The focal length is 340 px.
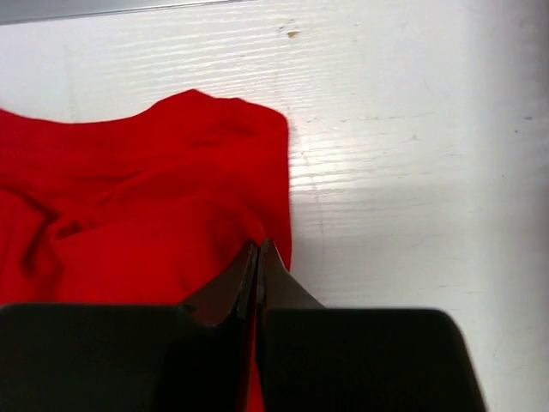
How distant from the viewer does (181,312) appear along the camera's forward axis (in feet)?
0.126

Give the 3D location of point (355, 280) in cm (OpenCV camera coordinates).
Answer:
(4.6, 3.9, 19.0)

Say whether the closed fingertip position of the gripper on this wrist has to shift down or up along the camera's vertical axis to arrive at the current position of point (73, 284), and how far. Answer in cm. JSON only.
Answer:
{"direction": "down", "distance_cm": 2.2}

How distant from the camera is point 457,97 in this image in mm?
190

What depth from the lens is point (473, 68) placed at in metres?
0.190

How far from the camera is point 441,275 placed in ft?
0.623

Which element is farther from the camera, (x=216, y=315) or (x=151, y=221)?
(x=151, y=221)

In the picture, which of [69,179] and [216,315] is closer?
[216,315]

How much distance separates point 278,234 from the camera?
7.19 inches

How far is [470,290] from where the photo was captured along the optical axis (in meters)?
0.190

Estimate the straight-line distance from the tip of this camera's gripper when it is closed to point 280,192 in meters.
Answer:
0.043

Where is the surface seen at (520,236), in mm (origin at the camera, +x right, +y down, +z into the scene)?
(140, 14, 189)

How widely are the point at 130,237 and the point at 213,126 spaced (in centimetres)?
7.4

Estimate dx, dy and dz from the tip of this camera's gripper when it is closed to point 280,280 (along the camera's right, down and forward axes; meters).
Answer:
(0.008, 0.003, -0.052)

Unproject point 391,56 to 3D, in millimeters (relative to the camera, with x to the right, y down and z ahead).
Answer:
(67, -89, 191)

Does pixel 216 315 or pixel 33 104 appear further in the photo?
pixel 33 104

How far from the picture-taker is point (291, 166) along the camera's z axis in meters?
0.191

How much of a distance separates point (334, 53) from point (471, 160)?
99 mm

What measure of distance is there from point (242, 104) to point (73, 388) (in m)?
0.172

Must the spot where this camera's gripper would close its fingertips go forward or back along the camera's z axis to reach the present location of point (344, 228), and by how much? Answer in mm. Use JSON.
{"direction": "forward", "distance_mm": 41}

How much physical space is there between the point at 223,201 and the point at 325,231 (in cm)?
6.0

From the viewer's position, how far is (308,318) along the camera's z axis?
33mm

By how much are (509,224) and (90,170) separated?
239 millimetres

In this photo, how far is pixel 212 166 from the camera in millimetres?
181

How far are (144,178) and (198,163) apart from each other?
3.0cm
